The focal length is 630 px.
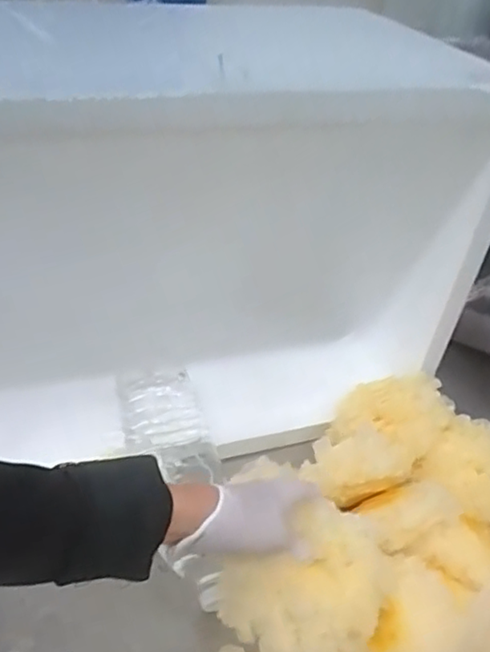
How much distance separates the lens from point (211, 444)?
2.272 ft

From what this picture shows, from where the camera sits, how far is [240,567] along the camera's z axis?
0.468m

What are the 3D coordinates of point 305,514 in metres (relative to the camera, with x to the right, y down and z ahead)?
(0.047, 0.150, 0.486)

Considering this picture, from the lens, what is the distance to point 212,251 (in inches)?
33.71

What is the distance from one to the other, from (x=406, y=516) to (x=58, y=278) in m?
0.528

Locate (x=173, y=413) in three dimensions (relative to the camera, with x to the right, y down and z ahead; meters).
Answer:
(-0.079, 0.098, 0.682)

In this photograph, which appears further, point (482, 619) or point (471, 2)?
point (471, 2)

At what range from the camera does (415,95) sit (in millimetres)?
561

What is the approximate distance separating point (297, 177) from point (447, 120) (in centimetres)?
20.2

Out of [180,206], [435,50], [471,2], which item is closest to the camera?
[435,50]

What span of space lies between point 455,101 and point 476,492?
374mm

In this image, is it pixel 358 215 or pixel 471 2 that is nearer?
pixel 358 215

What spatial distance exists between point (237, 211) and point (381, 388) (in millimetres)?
284

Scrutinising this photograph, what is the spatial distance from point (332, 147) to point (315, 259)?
0.183m

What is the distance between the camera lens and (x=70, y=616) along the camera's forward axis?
0.509m

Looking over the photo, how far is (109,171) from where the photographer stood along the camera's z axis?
733 millimetres

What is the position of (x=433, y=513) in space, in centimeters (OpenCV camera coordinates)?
(17.5, 17.5, 58.0)

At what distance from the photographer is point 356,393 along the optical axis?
0.749 meters

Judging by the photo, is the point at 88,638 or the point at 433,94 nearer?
the point at 88,638

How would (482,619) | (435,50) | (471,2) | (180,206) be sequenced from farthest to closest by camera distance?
(471,2) > (180,206) > (435,50) > (482,619)

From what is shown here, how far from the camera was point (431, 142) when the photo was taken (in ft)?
2.121

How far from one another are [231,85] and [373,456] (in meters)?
0.358

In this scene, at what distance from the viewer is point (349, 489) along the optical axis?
24.00 inches
